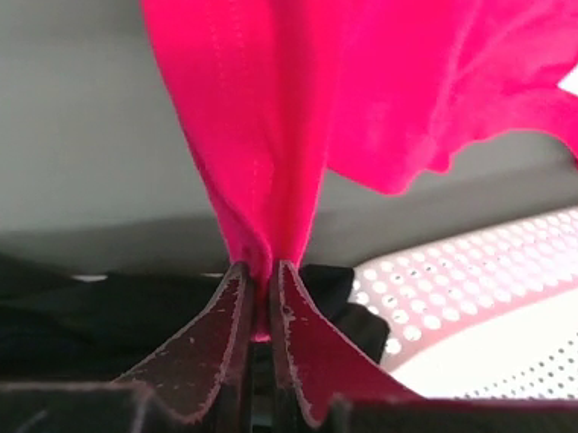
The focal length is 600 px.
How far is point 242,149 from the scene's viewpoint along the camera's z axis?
17.2 cm

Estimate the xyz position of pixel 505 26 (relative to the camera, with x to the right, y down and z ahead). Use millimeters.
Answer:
(101, -88, 275)

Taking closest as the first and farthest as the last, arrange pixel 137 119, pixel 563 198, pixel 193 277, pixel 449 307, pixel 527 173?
pixel 137 119 → pixel 193 277 → pixel 449 307 → pixel 527 173 → pixel 563 198

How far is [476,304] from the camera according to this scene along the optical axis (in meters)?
0.314

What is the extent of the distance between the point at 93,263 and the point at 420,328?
16.2cm

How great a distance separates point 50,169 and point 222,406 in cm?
18.8

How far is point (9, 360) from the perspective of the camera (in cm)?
22.4

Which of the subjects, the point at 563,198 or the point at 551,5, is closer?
the point at 551,5

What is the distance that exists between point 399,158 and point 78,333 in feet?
0.516

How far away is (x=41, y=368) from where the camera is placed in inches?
8.88

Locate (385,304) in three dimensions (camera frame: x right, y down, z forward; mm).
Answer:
(51, 47, 319)

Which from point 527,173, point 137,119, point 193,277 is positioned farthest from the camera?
point 527,173

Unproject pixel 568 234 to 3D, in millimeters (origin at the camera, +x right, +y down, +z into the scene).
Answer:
(177, 11, 379)

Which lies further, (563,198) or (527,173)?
(563,198)

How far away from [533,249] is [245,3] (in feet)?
0.853

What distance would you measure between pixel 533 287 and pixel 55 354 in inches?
9.57

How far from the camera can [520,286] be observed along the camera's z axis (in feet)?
1.073

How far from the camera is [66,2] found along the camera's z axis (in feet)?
0.639

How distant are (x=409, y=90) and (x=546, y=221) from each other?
202 mm

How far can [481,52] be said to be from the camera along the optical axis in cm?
27.7

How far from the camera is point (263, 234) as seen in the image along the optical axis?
0.493 feet

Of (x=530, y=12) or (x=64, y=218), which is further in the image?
(x=530, y=12)

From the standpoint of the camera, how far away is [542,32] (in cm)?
29.3
